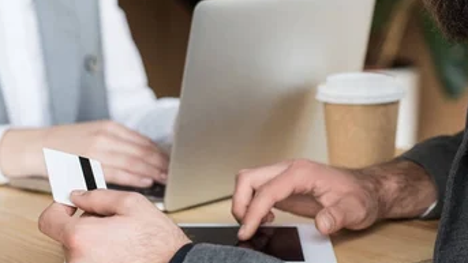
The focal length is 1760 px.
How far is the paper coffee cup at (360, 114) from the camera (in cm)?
195.9
